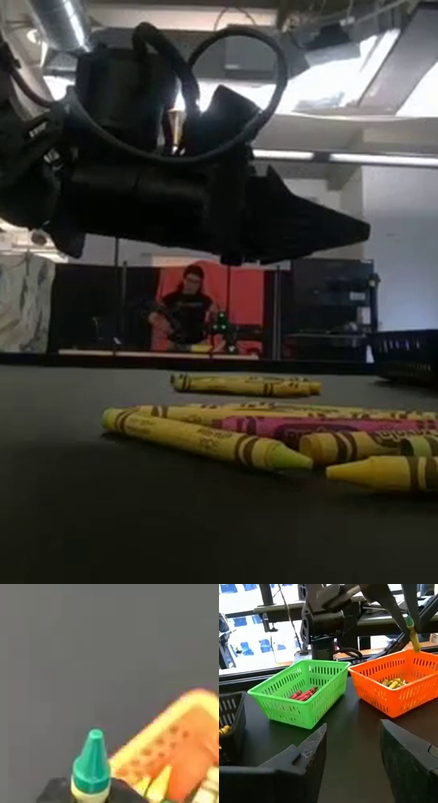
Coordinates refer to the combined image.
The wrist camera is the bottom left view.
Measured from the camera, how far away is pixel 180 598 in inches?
8.87

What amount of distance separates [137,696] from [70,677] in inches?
1.51

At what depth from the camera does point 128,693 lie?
0.753ft

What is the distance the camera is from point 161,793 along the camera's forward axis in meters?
0.216

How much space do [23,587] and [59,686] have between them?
61 mm

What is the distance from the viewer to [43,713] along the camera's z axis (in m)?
0.241

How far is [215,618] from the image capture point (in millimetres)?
220

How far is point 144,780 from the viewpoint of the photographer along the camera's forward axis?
0.217 m

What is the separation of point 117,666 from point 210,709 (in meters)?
0.080

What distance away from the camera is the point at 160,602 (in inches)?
8.97

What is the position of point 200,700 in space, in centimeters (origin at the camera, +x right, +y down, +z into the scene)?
(3.2, 0.3, 16.3)

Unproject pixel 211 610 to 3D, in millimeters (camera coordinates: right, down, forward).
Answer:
(48, -39, 221)

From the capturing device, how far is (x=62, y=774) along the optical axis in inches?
9.31

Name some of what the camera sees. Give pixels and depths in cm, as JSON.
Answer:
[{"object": "green-tipped crayon", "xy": [90, 761], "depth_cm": 8.7}]
